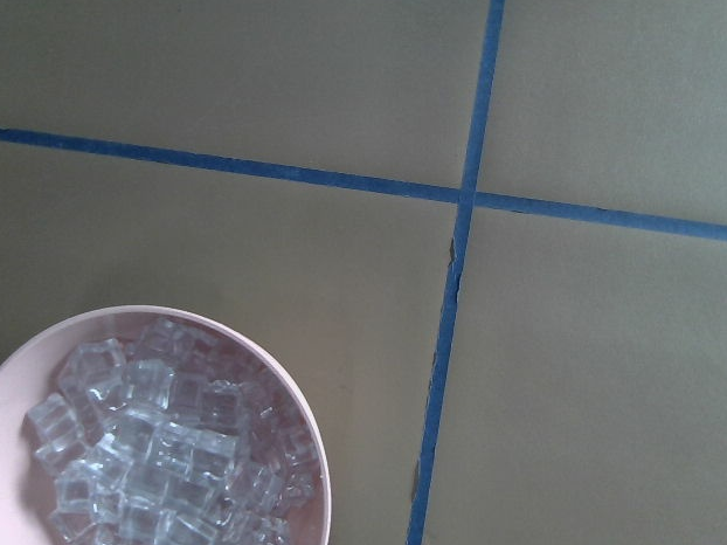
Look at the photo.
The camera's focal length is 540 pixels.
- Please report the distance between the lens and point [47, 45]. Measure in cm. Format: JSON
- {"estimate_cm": 39}
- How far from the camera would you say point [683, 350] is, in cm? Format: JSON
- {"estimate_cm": 36}
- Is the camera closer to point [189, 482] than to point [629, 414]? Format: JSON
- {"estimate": true}
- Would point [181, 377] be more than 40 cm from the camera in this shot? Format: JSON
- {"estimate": false}
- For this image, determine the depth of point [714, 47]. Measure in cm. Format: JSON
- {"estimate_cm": 36}
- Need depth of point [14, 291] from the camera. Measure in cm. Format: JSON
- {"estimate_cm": 39}
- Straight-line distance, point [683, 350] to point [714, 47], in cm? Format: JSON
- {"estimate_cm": 20}
